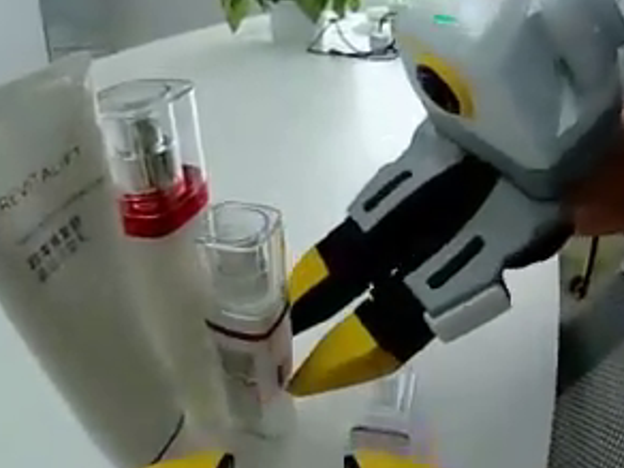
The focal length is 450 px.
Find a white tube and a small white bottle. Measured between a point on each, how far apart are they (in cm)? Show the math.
White tube: pixel (13, 165), depth ~ 9.9 cm
Small white bottle: pixel (242, 242), depth ~ 15.3 cm
Difference across the image ~ 5.8 cm
Depth difference = 15.3 - 9.9 = 5.4 cm
Distance = sqrt(difference across the image**2 + depth difference**2) = sqrt(5.8**2 + 5.4**2) = 7.9 cm
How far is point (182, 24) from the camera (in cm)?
262.3
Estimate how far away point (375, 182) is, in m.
0.206
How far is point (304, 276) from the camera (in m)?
0.206
